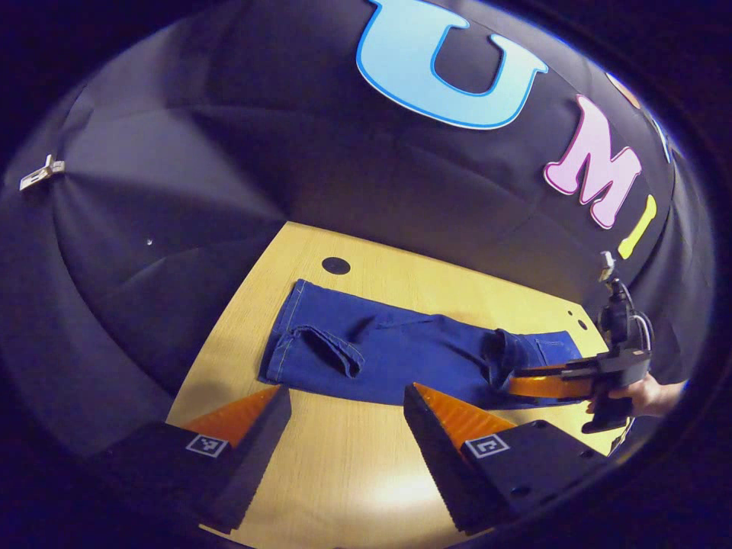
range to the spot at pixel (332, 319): 35.1 cm
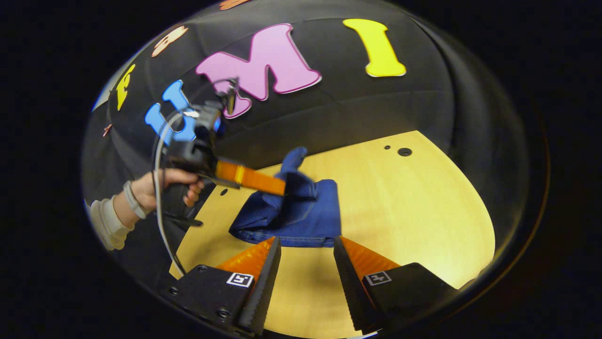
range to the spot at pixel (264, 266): 8.8 cm
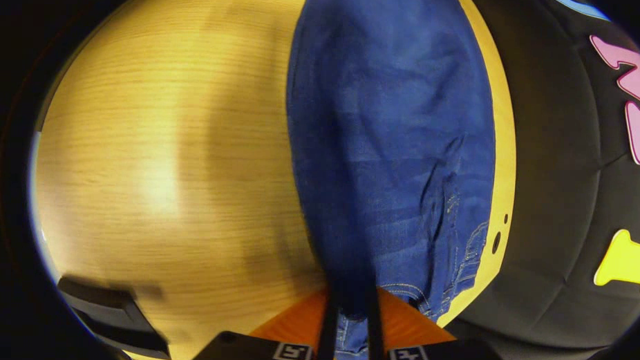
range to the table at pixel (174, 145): 7.8 cm
